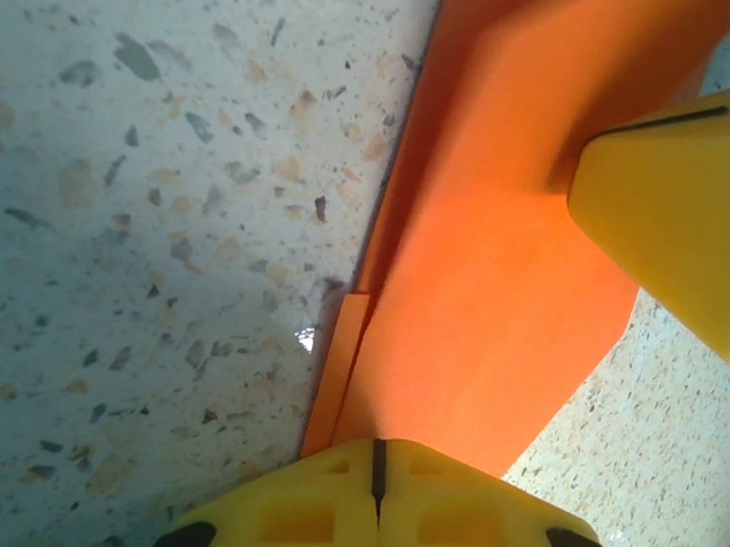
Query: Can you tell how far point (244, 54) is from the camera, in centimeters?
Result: I'd say 6.3 cm.
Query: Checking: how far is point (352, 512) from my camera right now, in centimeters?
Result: The depth is 6.6 cm.
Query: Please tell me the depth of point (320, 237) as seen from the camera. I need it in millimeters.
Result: Looks like 76 mm.
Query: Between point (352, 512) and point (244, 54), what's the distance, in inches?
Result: They're about 2.3 in apart.
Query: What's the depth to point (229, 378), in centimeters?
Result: Estimated at 7.3 cm.
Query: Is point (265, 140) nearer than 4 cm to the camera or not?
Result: nope
